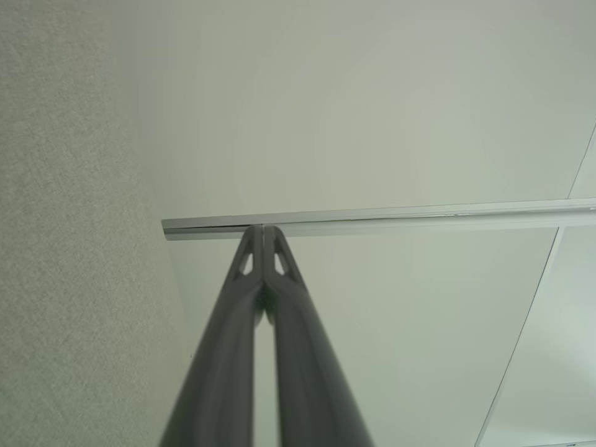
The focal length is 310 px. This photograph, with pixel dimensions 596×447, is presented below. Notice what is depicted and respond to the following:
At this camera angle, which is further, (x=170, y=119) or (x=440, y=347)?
(x=440, y=347)

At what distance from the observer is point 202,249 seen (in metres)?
0.776

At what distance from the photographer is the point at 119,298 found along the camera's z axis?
267mm

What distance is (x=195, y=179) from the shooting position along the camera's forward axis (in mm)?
693

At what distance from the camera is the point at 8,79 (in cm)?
16.1

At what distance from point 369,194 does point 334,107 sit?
21.8cm

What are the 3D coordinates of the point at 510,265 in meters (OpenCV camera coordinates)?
(0.529, 0.104, 0.802)

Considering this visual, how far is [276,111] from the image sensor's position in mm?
643

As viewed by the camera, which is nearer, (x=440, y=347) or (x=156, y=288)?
(x=156, y=288)

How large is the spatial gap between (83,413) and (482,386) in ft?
3.717

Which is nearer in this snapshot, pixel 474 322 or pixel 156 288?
pixel 156 288

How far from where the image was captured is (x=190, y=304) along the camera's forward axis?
2.750 ft

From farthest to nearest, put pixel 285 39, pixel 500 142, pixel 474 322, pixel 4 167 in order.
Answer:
pixel 474 322, pixel 500 142, pixel 285 39, pixel 4 167

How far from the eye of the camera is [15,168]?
16.5cm

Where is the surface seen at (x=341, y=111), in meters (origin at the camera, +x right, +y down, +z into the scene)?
(0.092, -0.240, 0.653)

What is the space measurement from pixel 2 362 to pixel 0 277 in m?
0.047

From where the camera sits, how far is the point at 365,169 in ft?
2.336

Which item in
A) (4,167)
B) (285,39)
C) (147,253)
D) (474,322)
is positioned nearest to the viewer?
(4,167)

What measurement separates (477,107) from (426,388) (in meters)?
0.830

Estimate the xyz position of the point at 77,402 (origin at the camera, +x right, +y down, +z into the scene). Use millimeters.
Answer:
(-158, 129, 206)

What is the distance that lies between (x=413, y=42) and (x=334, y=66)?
0.518ft

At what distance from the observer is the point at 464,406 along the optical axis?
1.041 meters
